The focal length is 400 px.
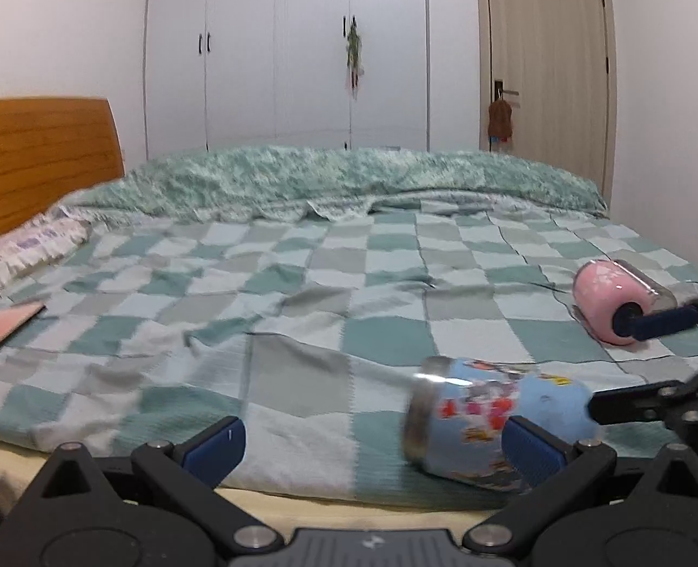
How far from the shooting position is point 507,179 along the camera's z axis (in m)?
1.12

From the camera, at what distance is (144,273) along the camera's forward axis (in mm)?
702

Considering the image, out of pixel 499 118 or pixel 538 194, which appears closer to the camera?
pixel 538 194

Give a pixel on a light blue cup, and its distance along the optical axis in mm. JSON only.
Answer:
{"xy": [490, 419], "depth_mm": 212}

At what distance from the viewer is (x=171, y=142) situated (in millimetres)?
2271

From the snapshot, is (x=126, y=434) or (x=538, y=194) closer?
(x=126, y=434)

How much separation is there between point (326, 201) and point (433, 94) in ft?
4.70

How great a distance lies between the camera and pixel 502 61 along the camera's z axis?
79.30 inches

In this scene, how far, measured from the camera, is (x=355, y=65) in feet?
6.78

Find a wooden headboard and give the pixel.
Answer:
(26, 165)

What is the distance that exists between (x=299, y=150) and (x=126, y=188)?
0.62 metres

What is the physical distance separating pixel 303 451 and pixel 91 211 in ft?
3.88

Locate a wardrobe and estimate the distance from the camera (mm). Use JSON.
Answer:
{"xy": [285, 52], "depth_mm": 2065}

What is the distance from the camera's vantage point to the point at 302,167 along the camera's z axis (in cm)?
125.4

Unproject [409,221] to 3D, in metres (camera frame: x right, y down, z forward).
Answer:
(0.147, -0.153, 0.979)

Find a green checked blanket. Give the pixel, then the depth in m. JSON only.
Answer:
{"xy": [323, 295], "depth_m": 0.547}

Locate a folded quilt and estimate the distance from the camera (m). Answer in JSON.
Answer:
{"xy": [377, 176], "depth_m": 1.143}

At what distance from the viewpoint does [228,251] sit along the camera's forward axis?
33.11 inches

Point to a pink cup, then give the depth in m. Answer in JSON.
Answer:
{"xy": [612, 300], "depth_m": 0.395}

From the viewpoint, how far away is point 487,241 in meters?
0.86

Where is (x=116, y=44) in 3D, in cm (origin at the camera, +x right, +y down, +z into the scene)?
(-137.1, -142.8, 176.4)

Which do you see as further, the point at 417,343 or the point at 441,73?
the point at 441,73

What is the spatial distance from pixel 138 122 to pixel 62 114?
824 millimetres
